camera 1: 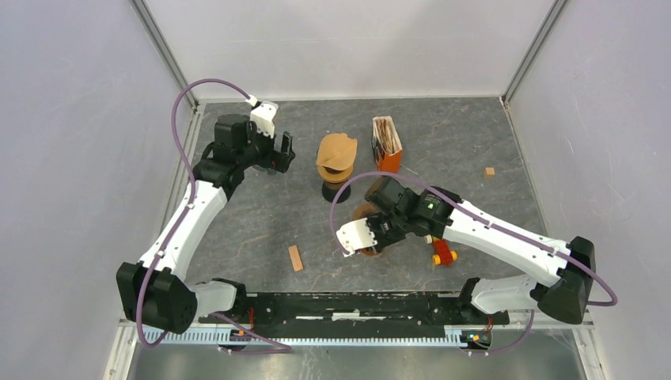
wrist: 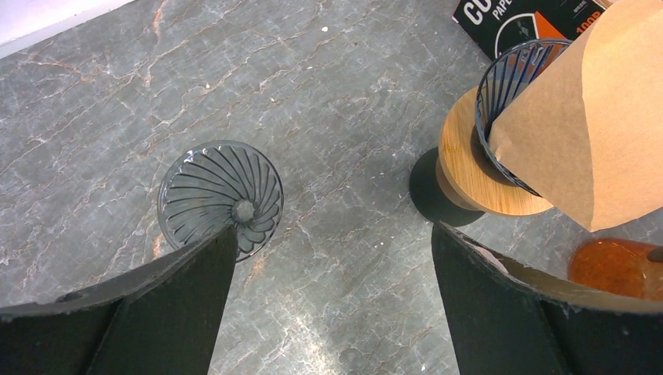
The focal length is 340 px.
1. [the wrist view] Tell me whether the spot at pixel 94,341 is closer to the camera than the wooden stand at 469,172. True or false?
true
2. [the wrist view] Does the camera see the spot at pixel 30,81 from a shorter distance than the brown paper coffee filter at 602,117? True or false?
false
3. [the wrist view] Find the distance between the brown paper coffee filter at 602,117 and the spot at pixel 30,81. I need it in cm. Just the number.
55.0
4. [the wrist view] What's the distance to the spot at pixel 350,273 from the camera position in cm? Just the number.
36.0
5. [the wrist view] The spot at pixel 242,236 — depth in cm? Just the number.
32.3
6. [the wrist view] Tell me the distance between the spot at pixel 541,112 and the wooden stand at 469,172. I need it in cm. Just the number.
7.9
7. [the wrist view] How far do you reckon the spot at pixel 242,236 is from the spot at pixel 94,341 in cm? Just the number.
26.6
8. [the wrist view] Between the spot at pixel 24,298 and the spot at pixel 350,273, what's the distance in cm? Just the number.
34.5
